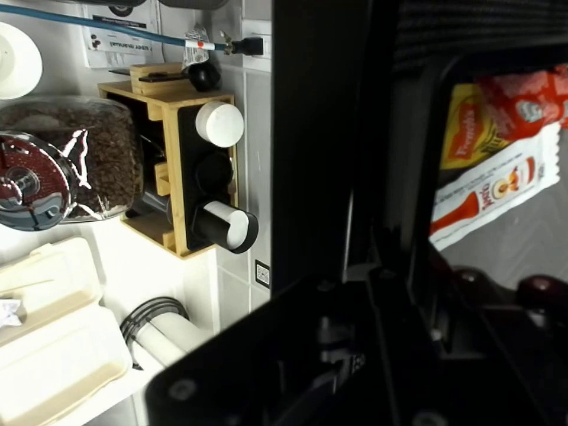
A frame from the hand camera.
- Okay, the wooden stand at [174, 172] versus the counter at [160, 263]: which one's closer to the camera?
(A) the counter (B) the wooden stand
- (B) the wooden stand
- What depth would a depth sensor at the camera report for the point at [144, 258]?
(A) 1.501 meters (B) 0.888 meters
- (B) 0.888 meters
- Determine the distance from the open takeaway container at [39, 379] to the counter at [160, 263].
(A) 0.594 meters (B) 1.259 meters (C) 2.666 meters (D) 0.281 meters
- (D) 0.281 meters
